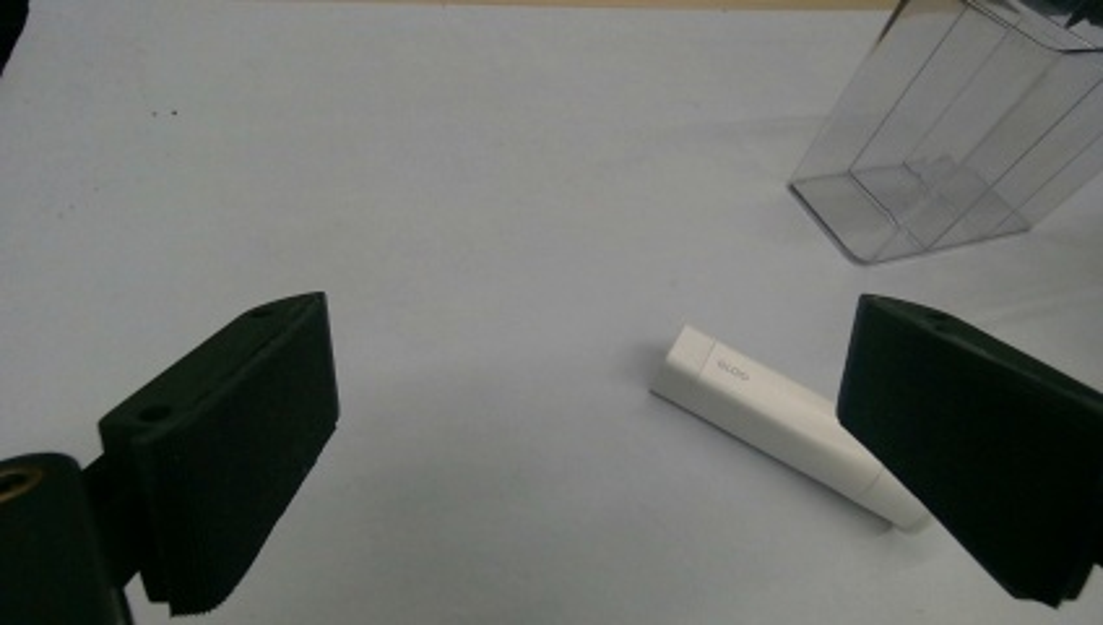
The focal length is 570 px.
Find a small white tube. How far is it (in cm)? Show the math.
Position in the image: (740, 397)
Edge pixels: (783, 463), (819, 396)
Size in the image = sqrt((819 - 783)^2 + (463 - 396)^2) = 76 px
Actual size: about 2.4 cm
Distance from the camera = focal length * actual size / size in the image = 570 * 2.4 / 76 = 18.0 cm
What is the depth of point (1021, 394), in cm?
6.8
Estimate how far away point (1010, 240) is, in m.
0.289
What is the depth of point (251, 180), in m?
0.228
